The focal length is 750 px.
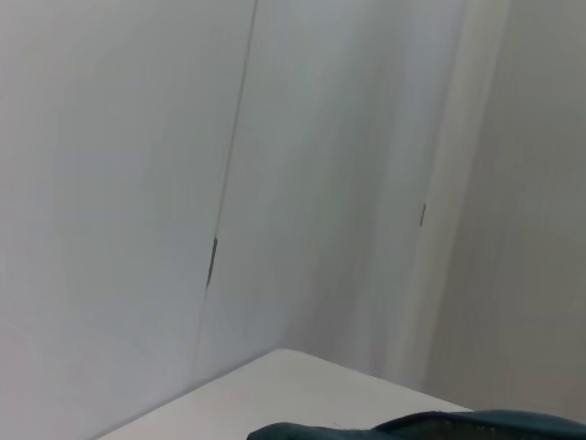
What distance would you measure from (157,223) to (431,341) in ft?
4.339

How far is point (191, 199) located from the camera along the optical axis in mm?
624

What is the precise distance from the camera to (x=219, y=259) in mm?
697

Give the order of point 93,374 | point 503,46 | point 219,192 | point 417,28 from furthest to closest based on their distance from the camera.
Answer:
point 503,46 → point 417,28 → point 219,192 → point 93,374

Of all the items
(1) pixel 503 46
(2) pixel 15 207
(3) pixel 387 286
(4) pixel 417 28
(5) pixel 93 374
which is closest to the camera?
(2) pixel 15 207

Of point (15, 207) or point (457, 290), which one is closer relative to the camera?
point (15, 207)

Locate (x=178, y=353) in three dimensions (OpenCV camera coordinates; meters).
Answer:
(-0.102, 0.120, 0.672)

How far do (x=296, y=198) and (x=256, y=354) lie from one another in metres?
0.179

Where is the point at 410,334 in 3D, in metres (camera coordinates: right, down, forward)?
(0.242, 0.237, 1.553)

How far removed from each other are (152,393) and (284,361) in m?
0.226

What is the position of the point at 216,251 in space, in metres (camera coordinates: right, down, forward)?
(-0.070, 0.029, 0.688)

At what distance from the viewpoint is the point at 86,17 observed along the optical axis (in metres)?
0.459

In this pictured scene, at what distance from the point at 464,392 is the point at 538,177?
534mm

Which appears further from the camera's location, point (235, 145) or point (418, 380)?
point (418, 380)

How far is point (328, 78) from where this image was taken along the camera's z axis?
82.6 centimetres

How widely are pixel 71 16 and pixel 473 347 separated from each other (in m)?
1.505

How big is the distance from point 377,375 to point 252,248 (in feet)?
2.292

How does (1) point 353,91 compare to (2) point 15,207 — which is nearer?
(2) point 15,207

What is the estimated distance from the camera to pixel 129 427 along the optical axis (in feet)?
2.034

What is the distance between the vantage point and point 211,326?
718mm

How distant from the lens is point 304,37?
0.746 metres

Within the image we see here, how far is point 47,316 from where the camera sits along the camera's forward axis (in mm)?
496

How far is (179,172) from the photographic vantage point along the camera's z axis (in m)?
0.598
